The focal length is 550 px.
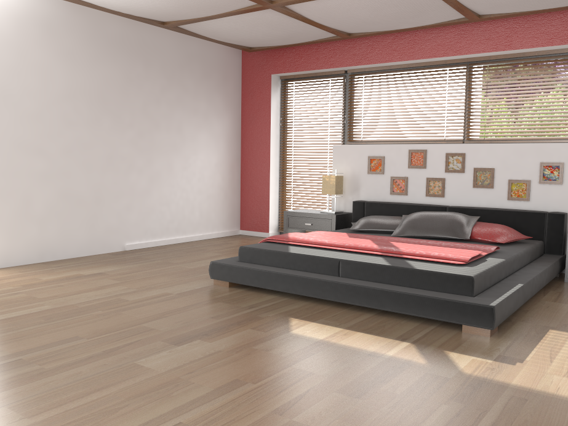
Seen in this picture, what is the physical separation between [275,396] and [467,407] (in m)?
0.77

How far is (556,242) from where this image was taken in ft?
16.0

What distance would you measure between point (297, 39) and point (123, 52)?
187cm

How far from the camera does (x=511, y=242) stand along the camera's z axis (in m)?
4.76

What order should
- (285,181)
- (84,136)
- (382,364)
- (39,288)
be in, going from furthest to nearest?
(285,181) > (84,136) > (39,288) > (382,364)

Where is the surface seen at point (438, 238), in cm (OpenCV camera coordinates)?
(139, 23, 488)

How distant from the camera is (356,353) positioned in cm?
278

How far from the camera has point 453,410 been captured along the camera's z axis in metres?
2.14

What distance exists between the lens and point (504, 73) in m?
5.55

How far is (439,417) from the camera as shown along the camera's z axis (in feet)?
6.82

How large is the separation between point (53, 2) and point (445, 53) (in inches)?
152

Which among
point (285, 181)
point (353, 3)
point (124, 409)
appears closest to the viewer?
point (124, 409)

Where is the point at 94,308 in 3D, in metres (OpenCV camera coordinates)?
(-1.23, 0.62, 3.56)

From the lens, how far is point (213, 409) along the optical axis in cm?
212

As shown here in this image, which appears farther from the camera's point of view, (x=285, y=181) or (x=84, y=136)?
(x=285, y=181)

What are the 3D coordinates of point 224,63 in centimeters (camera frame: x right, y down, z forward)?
(-76, -191, 699)

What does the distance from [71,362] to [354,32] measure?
4.61 metres

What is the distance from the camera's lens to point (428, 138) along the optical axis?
6015mm

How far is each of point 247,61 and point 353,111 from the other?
1670mm

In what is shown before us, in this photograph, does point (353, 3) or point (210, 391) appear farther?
point (353, 3)

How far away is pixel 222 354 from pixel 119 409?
0.71 m

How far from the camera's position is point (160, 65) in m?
6.16

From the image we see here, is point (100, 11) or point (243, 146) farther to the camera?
point (243, 146)
